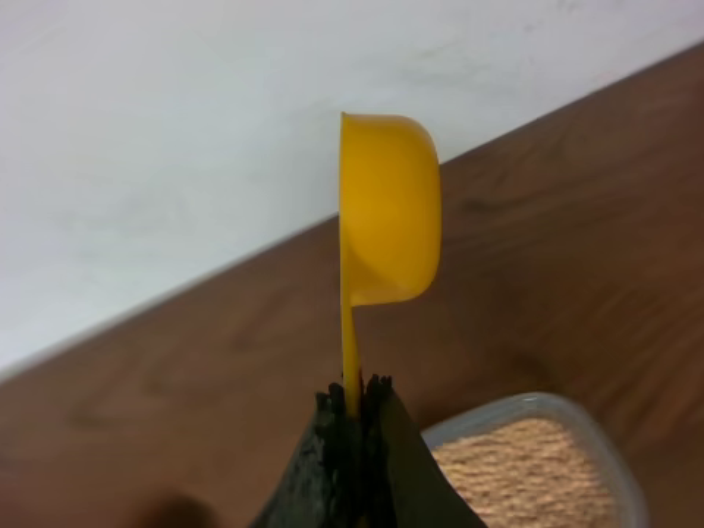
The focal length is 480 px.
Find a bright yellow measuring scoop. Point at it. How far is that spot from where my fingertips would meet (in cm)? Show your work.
Where the fingertips would meet: at (343, 436), depth: about 9.5 cm
Bright yellow measuring scoop: at (389, 173), depth: about 10.7 cm
Ahead = object depth - fingertip depth = 10.7 - 9.5 = 1.2 cm
Right of the fingertips: about 1.0 cm
Down from the fingertips: about -5.5 cm
Total distance = sqrt(ahead^2 + right^2 + down^2) = sqrt(1.2^2 + 1.0^2 + (-5.5)^2) = 5.7 cm
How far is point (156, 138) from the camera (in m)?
0.425
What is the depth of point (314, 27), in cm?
39.6
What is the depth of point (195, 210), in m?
0.502
